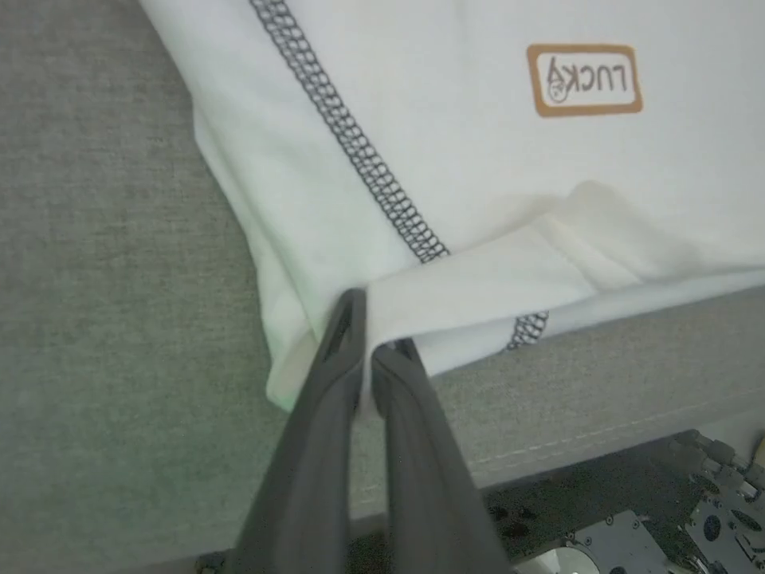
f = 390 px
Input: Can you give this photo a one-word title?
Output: Pinch
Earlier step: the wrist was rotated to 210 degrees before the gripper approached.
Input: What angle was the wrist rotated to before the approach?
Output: The wrist was rotated to 210 degrees.
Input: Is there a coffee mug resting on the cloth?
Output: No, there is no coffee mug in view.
Input: Could you estimate how far the tan-bordered label @ <584, 79> is from the camera? Give it in centimeters.
Output: 13.4 centimetres
Input: I'd like to know the width of the tan-bordered label @ <584, 79>. Give it in centimeters.
Output: 2.4 centimetres
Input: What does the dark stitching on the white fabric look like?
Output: A ladder-like looped band
